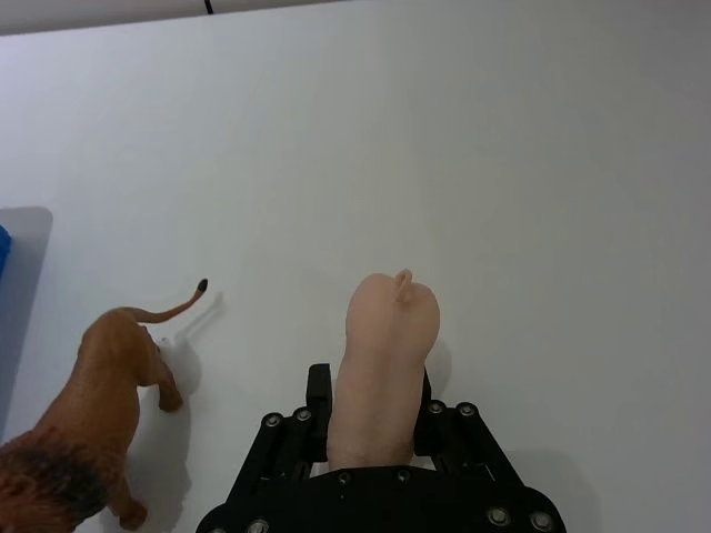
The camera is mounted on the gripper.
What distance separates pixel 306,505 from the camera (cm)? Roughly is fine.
Close to 10 cm.
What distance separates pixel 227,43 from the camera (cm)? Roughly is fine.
Close to 33 cm.
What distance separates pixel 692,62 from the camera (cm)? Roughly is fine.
Close to 30 cm.
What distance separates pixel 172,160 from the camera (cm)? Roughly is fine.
Close to 27 cm.
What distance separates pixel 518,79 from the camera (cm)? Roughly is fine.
Close to 30 cm.
